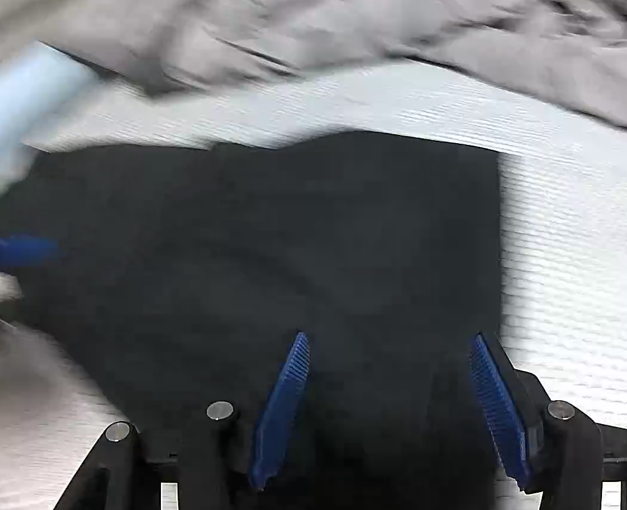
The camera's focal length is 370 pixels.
Input: How far back from the lens is pixel (x=195, y=129)? Tell me briefly.
Output: The picture puts pixel (x=195, y=129) at a depth of 44.8 cm.
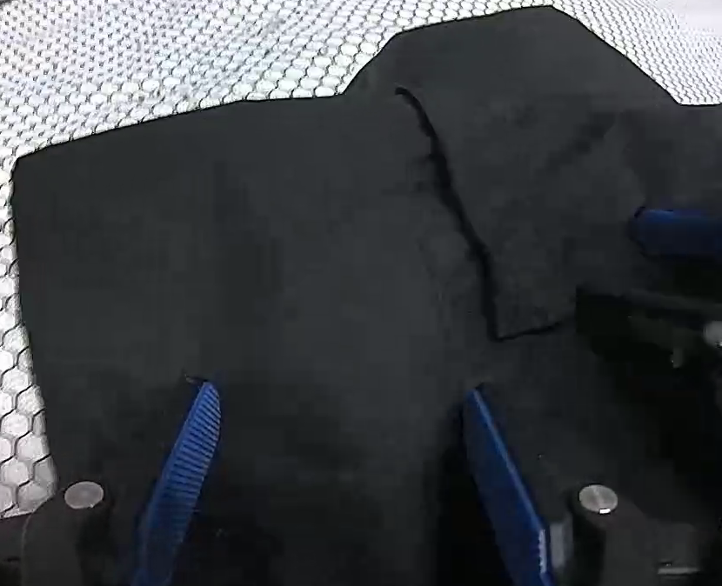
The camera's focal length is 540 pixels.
Input: How far back from the lens is pixel (x=480, y=1)? Tell me briefly.
Output: The picture puts pixel (x=480, y=1) at a depth of 36.5 cm.
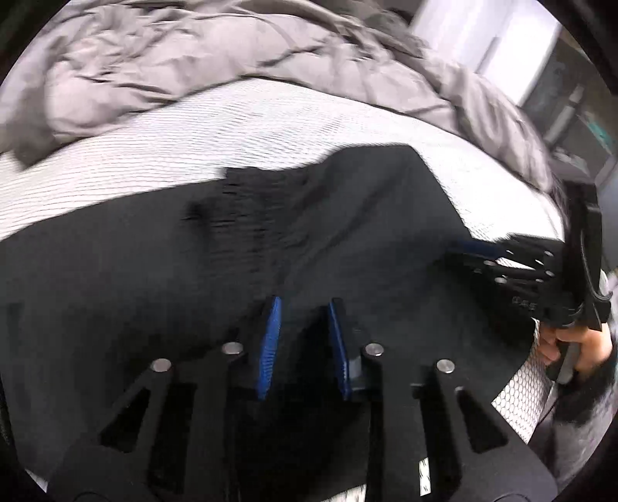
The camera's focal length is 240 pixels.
Input: How far back from the lens is pixel (x=147, y=253)? Tell me briefly.
Output: The picture puts pixel (x=147, y=253) at a depth of 15.2 cm.
